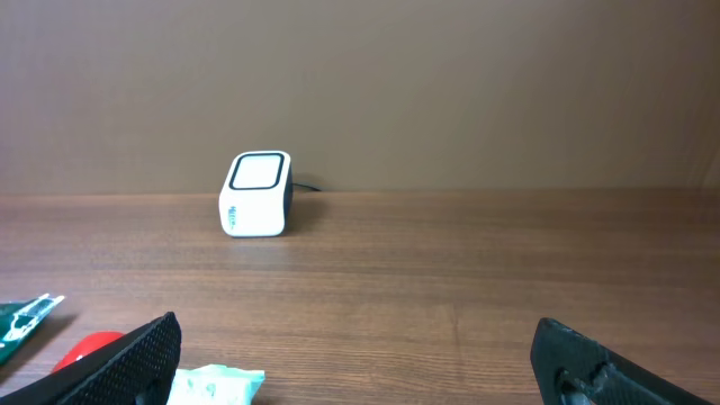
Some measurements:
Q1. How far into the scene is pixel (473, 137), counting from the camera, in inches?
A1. Approx. 22.9 in

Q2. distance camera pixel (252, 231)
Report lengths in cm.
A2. Approx. 50.2 cm

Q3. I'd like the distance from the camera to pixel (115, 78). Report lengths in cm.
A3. Approx. 58.1 cm

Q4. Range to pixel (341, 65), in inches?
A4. Approx. 21.6 in

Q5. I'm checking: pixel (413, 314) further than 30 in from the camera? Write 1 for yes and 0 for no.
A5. 0

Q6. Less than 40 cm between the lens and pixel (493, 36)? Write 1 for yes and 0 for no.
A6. 0

